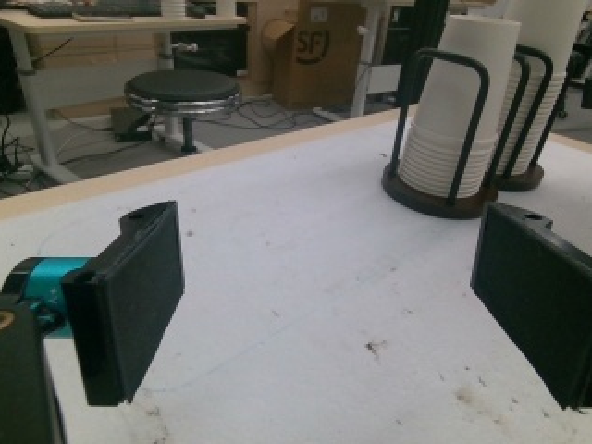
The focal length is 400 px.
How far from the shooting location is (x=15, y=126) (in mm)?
1993

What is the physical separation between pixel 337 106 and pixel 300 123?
0.448m

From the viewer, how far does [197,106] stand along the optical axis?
1.035 meters

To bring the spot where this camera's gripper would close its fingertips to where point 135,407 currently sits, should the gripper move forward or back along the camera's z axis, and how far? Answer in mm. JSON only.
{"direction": "forward", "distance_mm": 67}

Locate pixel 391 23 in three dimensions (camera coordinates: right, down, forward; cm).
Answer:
(58.9, -123.0, 247.5)

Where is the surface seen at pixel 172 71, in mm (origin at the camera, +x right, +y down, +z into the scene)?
(-377, -462, 1224)

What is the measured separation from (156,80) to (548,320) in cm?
120.3

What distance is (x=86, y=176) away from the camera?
5.524 feet

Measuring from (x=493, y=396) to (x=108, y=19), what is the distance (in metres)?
1.469

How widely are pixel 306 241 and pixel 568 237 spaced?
0.226 meters

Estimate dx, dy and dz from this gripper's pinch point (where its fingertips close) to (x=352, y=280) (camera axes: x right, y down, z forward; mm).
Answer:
(29, 32, 156)

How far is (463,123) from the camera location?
12.75 inches

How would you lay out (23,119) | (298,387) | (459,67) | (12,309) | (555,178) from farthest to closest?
(23,119)
(555,178)
(459,67)
(298,387)
(12,309)

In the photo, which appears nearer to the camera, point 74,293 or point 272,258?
point 74,293

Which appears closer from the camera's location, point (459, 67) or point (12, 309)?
point (12, 309)

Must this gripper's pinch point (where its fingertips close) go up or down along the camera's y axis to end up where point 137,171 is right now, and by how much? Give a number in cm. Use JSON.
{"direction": "up", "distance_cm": 5.6}

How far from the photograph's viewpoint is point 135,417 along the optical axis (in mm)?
178

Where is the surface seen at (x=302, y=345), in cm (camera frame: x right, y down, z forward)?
(0.4, 6.7, 22.0)

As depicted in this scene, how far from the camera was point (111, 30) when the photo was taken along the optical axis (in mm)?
1220

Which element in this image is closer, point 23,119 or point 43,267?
point 43,267

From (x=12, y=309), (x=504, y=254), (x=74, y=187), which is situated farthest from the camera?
(x=74, y=187)

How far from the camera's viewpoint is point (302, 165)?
418 millimetres

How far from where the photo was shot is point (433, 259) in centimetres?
29.6

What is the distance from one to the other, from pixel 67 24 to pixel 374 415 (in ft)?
4.528

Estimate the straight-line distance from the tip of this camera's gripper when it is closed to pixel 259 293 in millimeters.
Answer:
147

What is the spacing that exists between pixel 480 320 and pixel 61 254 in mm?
275

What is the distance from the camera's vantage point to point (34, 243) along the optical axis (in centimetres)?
27.6
